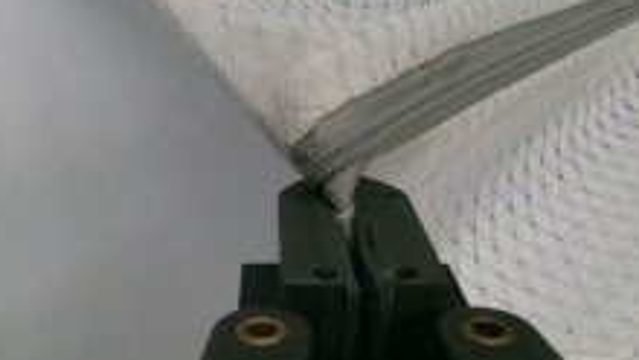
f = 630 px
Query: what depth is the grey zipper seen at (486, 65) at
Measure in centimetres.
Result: Approximately 16.0 cm.
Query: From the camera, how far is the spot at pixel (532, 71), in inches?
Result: Approximately 6.9 in.
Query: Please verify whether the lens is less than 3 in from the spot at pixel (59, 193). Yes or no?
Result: No.
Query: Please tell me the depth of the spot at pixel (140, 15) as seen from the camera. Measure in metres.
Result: Approximately 0.221 m.
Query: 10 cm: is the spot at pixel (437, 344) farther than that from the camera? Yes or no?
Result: No.
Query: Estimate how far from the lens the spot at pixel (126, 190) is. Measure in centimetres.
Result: Approximately 17.5 cm.
